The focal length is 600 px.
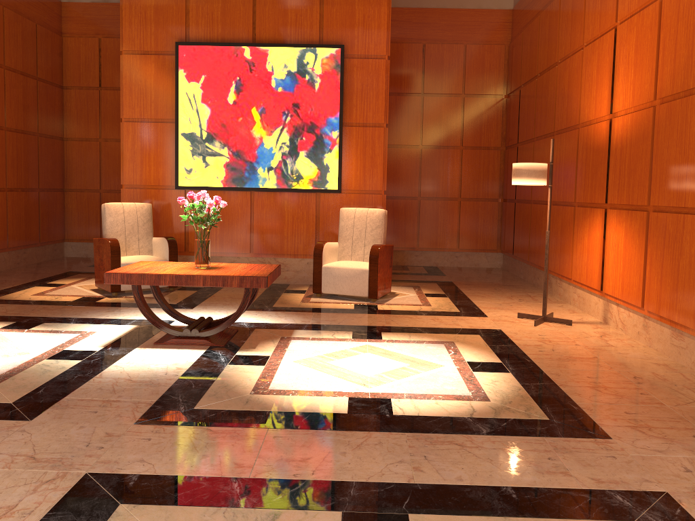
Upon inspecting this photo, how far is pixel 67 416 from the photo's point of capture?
2.98m

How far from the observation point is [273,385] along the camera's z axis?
3525 millimetres

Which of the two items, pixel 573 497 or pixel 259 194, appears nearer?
pixel 573 497

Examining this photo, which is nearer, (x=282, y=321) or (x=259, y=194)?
(x=282, y=321)

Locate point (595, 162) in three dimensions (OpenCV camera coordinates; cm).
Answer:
(235, -70, 569)

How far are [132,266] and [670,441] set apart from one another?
147 inches

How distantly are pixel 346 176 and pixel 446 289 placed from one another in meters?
1.83

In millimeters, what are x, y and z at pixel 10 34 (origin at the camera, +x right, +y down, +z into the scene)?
(-4470, -2684, 7978)

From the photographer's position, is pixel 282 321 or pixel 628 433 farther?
pixel 282 321

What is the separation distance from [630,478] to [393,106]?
7504 millimetres

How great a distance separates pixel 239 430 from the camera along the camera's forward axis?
2859 millimetres

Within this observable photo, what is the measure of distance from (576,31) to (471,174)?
3323mm

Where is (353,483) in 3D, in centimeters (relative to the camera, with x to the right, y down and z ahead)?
(3, 97, 237)

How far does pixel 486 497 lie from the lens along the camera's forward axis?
2.28m

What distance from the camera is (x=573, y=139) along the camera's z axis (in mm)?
6310

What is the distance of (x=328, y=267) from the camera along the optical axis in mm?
6418

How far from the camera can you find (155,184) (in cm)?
730

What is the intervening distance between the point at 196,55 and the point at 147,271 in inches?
144

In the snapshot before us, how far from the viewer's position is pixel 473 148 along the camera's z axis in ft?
30.7

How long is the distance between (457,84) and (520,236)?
264 centimetres

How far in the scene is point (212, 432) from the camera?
2828 millimetres

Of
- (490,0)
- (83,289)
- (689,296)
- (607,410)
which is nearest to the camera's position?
(607,410)

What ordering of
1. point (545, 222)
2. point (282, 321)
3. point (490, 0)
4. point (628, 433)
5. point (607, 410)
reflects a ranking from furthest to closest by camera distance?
point (490, 0)
point (545, 222)
point (282, 321)
point (607, 410)
point (628, 433)
